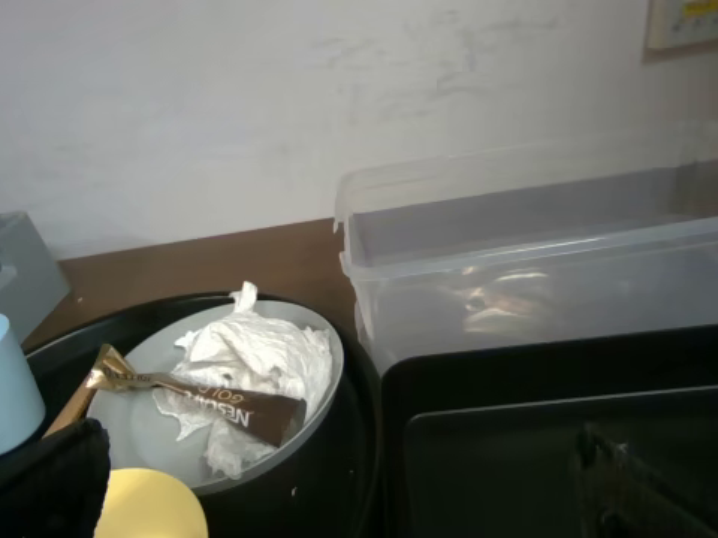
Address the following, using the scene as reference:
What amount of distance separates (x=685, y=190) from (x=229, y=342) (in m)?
0.429

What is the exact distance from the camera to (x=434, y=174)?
0.446 meters

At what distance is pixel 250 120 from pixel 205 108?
0.053 metres

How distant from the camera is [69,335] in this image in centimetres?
43.0

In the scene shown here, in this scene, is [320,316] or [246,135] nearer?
[320,316]

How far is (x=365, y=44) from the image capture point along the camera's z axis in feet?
1.740

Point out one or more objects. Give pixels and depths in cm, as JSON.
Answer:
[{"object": "plate", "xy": [147, 426], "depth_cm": 34.0}]

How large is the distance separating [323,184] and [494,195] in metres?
0.229

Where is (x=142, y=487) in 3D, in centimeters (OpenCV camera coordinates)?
(-9.3, 9.5, 20.4)

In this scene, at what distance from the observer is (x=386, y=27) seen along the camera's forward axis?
0.523 metres

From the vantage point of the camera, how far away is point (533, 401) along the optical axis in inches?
12.25

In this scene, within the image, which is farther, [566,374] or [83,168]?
[83,168]

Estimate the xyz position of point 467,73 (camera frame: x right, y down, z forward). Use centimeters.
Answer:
(12.2, -22.0, 55.0)

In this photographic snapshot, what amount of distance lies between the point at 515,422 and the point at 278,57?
444mm

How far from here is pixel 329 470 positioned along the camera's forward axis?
28.7cm

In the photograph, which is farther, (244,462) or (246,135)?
(246,135)

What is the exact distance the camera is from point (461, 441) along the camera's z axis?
0.294 metres

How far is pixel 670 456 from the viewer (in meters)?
0.267
